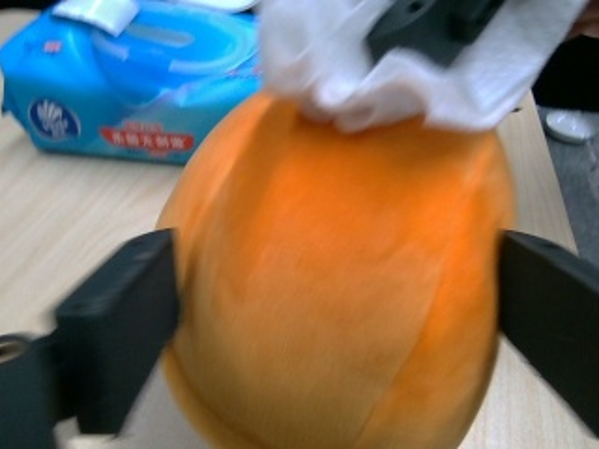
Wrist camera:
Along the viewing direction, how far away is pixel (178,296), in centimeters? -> approx. 9.1 centimeters
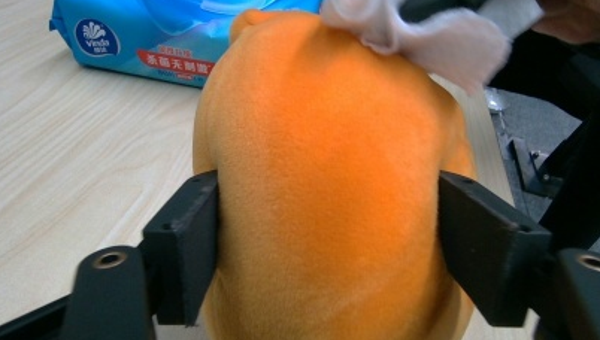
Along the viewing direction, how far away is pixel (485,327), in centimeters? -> approx. 15.7 centimeters
